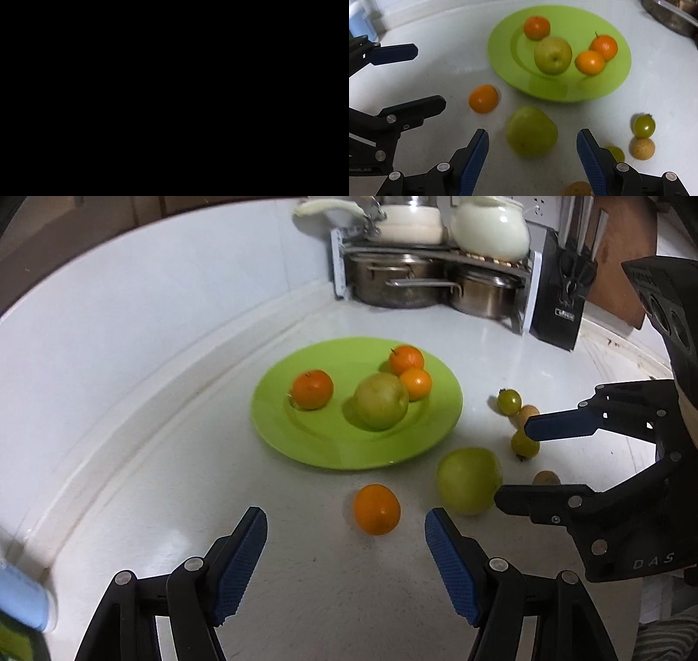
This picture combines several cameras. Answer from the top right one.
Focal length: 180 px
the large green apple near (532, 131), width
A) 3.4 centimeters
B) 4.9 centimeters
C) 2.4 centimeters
B
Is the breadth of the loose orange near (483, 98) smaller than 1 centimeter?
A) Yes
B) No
B
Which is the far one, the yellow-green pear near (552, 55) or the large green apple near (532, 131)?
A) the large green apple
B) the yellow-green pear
B
